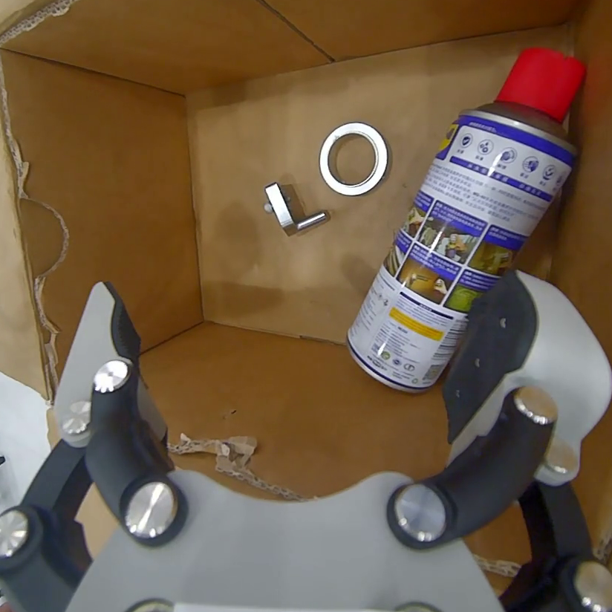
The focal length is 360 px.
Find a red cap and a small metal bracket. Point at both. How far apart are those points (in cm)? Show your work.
Red cap: at (541, 84), depth ≈ 16.5 cm
Small metal bracket: at (283, 210), depth ≈ 26.9 cm
Difference across the image ≈ 14.0 cm
Depth difference = 26.9 - 16.5 = 10.4 cm
Straight-line distance = sqrt(difference across the image^2 + depth difference^2) = sqrt(14.0^2 + 10.4^2) = 17.4 cm
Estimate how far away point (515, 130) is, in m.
0.162
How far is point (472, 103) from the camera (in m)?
0.218
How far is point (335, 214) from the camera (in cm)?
27.5
